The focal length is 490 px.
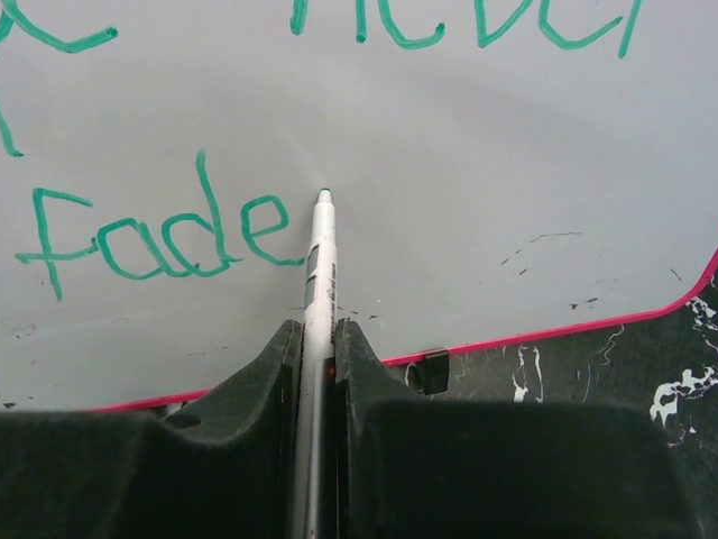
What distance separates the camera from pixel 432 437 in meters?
0.033

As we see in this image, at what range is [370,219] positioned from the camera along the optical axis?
7.45 inches

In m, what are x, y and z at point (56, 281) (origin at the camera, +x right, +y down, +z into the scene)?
(-0.119, 0.005, 0.187)

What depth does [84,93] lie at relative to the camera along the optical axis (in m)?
0.143

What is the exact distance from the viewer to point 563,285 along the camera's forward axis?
0.238 metres

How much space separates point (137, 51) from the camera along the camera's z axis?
0.137 metres

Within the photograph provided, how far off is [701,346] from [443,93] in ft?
0.848

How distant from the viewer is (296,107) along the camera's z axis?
0.155 m

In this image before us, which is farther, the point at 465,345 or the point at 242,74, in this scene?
the point at 465,345

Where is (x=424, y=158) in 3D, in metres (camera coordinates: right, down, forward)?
(0.023, -0.039, 0.175)

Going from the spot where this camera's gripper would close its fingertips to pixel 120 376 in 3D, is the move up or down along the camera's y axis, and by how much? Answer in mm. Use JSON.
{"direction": "down", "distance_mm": 32}

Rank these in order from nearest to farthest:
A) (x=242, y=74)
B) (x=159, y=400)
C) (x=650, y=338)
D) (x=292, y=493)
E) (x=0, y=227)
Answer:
(x=292, y=493)
(x=242, y=74)
(x=0, y=227)
(x=159, y=400)
(x=650, y=338)

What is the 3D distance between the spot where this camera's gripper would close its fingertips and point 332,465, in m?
0.055

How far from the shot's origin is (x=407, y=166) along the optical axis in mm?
176

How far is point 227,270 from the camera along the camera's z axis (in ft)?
0.644

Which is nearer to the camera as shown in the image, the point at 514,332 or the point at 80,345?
the point at 80,345

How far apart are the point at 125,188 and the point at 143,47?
4.9cm

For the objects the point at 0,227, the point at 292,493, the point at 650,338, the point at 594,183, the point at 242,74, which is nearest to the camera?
the point at 292,493

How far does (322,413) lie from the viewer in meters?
0.110

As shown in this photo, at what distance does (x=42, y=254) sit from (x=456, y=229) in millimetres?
161

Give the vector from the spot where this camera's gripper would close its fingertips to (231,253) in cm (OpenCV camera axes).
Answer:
(-3.8, -2.6, 4.2)

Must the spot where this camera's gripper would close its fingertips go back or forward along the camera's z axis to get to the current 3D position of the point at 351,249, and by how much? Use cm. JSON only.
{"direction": "forward", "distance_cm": 4.9}

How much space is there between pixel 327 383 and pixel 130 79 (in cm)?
10.6

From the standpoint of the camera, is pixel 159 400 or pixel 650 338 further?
pixel 650 338

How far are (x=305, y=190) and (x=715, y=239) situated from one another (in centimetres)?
20.6

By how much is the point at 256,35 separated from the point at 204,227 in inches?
2.84

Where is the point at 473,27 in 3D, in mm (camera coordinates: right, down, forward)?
(35, -74, 150)
